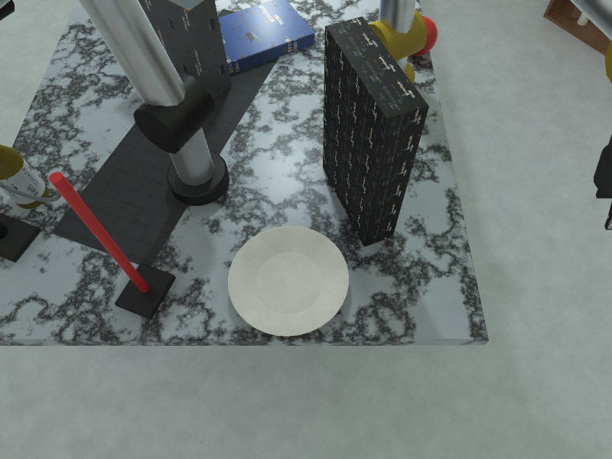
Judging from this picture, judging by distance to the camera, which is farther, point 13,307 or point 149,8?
point 149,8

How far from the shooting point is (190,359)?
4.585 ft

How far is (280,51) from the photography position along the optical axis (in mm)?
1042

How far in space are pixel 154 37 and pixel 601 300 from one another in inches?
59.48

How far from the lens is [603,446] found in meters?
1.250

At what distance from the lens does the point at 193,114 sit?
0.693m

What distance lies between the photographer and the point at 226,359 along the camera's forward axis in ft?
4.578

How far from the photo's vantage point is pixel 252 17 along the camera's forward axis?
1081mm

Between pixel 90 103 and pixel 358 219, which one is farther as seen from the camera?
pixel 90 103

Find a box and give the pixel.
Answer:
(368, 128)

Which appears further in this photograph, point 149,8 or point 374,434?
point 374,434

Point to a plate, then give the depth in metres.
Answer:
(288, 281), 0.756 metres

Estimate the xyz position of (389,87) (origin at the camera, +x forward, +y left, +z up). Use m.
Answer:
(0.555, -0.101, 0.172)

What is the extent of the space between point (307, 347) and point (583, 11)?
112.0cm

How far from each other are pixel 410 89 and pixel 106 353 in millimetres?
1261

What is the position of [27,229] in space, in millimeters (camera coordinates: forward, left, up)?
(806, 490, 1)

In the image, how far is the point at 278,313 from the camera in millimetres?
727

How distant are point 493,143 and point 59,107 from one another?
1521 millimetres

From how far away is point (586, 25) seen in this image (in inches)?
84.97

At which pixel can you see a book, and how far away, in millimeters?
[263,34], 1049 millimeters
